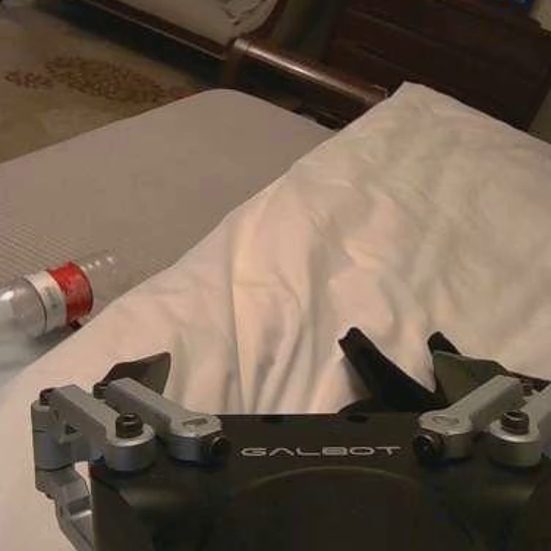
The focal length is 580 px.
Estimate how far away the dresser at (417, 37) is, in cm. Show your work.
True size ≈ 107.2 cm
Edge pixels: (337, 7), (550, 87)
Size in the image = sqrt((550 - 337)^2 + (87 - 7)^2) = 228 px
Distance = focal length * true size / size in the image = 580 * 107.2 / 228 = 272.7 cm
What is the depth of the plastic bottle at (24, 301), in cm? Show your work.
True size ≈ 6.1 cm
Edge pixels: (16, 280), (39, 336)
Size in the image = sqrt((39 - 16)^2 + (336 - 280)^2) = 61 px
Distance = focal length * true size / size in the image = 580 * 6.1 / 61 = 58.0 cm
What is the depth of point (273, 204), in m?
0.695
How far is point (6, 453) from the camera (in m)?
0.289
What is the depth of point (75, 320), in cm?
61.7
